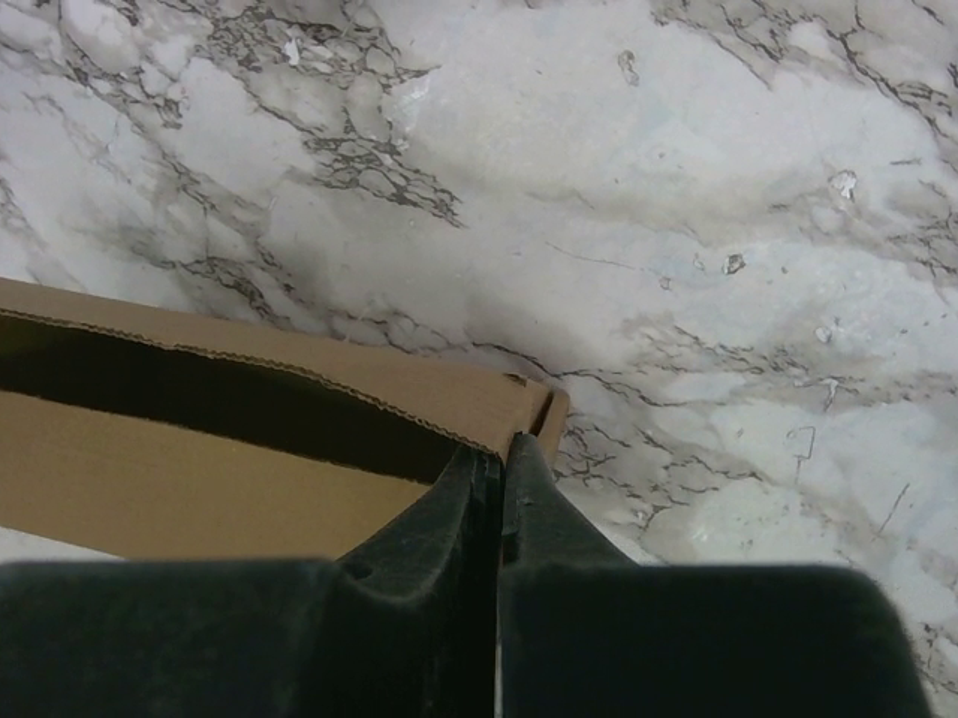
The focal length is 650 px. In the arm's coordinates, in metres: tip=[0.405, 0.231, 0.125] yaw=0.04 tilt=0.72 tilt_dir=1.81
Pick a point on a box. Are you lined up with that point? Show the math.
Box: pixel (157, 434)
Where the gripper would land, going straight down: (565, 365)
Gap right in the picture ≈ -0.099 m
Gap up in the picture ≈ -0.005 m
Picture right, in the arm's axes = (cos(yaw), sin(yaw)) = (cos(0.04), sin(0.04)) = (0.999, 0.040)
Picture up, in the arm's axes = (-sin(yaw), cos(yaw)) = (-0.040, 0.999)
Move = gap right × picture right + gap up × picture up = -0.099 × (0.999, 0.040) + (-0.005) × (-0.040, 0.999) = (-0.099, -0.009) m
Target = tip + move = (0.405, 0.231) + (-0.099, -0.009) = (0.306, 0.222) m
Distance to move = √((-0.099)² + (-0.009)²) = 0.099 m
Lined up (within 0.02 m)? 0.099 ≥ 0.02, so no
